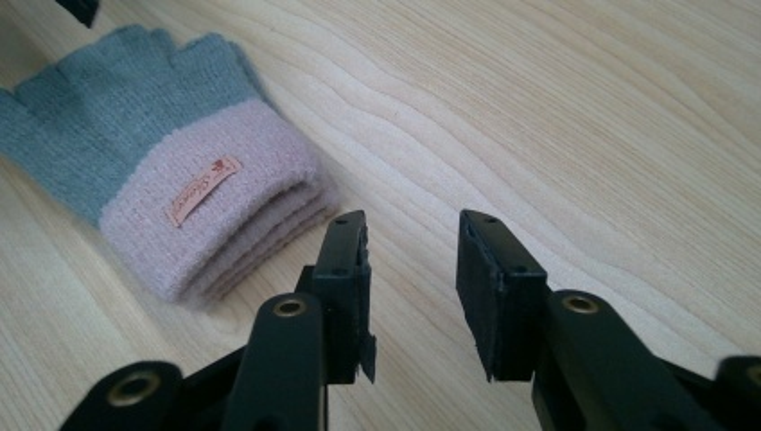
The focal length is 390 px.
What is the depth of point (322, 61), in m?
0.210
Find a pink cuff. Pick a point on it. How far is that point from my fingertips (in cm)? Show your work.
Where the fingertips would meet: at (410, 238), depth ≈ 11.2 cm
Pink cuff: at (191, 259), depth ≈ 13.3 cm
Forward = object depth − fingertip depth = 13.3 − 11.2 = 2.1 cm
Right of the fingertips ≈ -7.3 cm
Down from the fingertips ≈ 0.9 cm
Distance = √(forward² + right² + down²) = √(2.1² + (-7.3)² + 0.9²) = 7.6 cm
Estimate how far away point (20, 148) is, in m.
0.180
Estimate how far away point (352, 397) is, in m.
0.149
